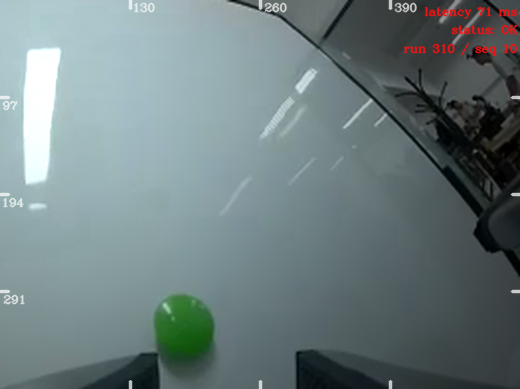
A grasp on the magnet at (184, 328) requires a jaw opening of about 28 millimetres.
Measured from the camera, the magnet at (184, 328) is 132 millimetres away.
